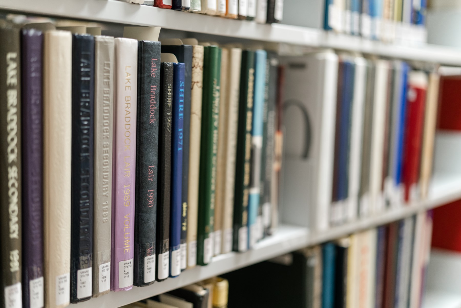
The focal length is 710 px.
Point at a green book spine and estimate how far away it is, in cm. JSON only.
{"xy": [208, 152], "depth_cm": 99.8}
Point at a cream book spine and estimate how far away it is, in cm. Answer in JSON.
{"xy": [103, 161], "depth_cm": 86.0}
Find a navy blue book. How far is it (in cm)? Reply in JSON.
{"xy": [187, 80], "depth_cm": 95.1}
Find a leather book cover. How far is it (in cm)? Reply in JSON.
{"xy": [81, 167], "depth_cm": 84.0}
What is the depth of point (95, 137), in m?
0.850
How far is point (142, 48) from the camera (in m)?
0.874
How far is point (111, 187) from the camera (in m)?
0.875
